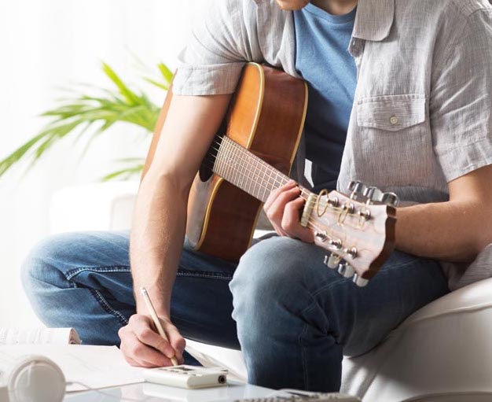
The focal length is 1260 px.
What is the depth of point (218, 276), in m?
3.001
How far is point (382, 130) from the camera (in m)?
2.641
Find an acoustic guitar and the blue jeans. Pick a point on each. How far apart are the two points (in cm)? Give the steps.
Acoustic guitar: at (266, 169), depth ≈ 270.1 cm
Blue jeans: at (236, 301), depth ≈ 247.4 cm
Gap across the image ≈ 27.1 cm
Depth gap = 270.1 - 247.4 = 22.7 cm
Distance = √(gap across the image² + depth gap²) = √(27.1² + 22.7²) = 35.4 cm
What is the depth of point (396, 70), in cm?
262.9
